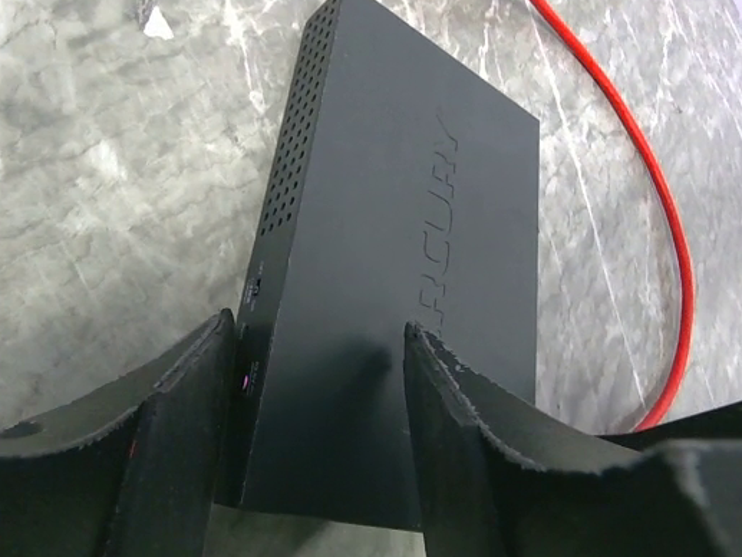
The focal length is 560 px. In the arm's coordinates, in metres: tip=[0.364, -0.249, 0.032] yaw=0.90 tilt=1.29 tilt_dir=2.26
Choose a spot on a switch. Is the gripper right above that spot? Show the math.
Switch: at (389, 277)
Going straight down, the gripper lands at: (321, 333)
Offset right in the picture ≈ 0.019 m
Offset up in the picture ≈ 0.019 m
Picture right, in the arm's axes = (cos(yaw), sin(yaw)) = (cos(0.90), sin(0.90)) = (0.622, 0.783)
Picture up, in the arm's axes = (-sin(yaw), cos(yaw)) = (-0.783, 0.622)
Move = offset right × picture right + offset up × picture up = 0.019 × (0.622, 0.783) + 0.019 × (-0.783, 0.622) = (-0.003, 0.027) m
Goal = tip + move = (0.364, -0.249) + (-0.003, 0.027) = (0.361, -0.222) m
Length of the move = √((-0.003)² + 0.027²) = 0.027 m
Lined up (within 0.02 m)? 0.027 ≥ 0.02, so no
